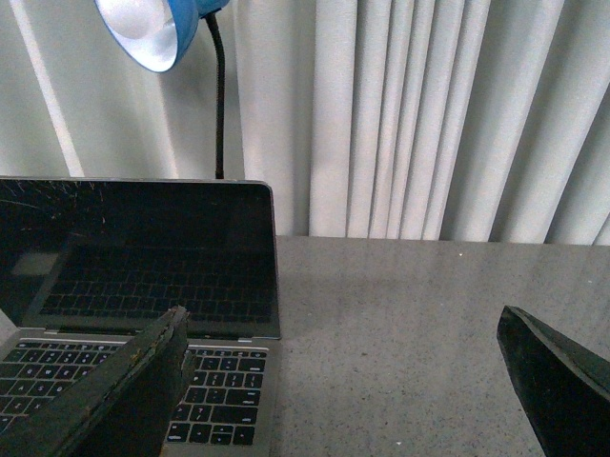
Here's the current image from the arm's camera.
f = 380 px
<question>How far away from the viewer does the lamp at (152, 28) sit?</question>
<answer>351 millimetres.</answer>
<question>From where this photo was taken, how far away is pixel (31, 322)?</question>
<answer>421 millimetres.</answer>
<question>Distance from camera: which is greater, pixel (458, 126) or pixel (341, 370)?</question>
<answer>Pixel (458, 126).</answer>
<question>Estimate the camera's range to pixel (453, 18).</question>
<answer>433 millimetres.</answer>
